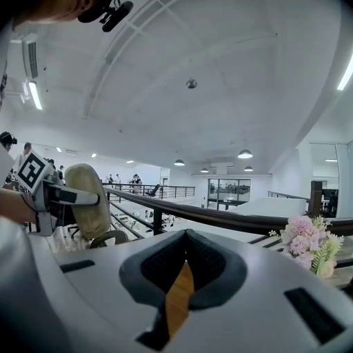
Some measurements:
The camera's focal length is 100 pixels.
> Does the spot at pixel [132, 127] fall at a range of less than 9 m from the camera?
yes
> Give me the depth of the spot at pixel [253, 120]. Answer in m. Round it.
2.7 m
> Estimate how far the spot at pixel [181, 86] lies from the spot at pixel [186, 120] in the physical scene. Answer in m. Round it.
1.4 m
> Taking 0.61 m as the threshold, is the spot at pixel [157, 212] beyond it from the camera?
yes
